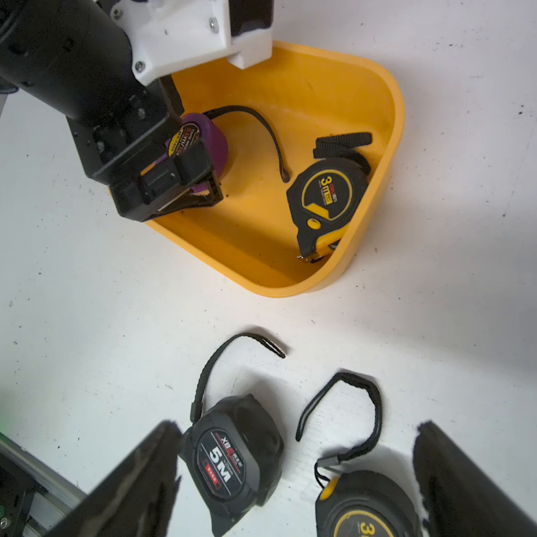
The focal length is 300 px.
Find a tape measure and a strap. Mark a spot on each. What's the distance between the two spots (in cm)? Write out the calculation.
Tape measure: at (325, 193), depth ≈ 22.4 cm
Strap: at (262, 340), depth ≈ 24.4 cm
Gap in the image plane ≈ 11.7 cm
Depth gap = 24.4 - 22.4 = 2.0 cm
Total distance = sqrt(gap in the image plane^2 + depth gap^2) = sqrt(11.7^2 + 2.0^2) = 11.9 cm
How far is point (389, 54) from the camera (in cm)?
26.9
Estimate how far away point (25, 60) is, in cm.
14.5
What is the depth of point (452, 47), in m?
0.249
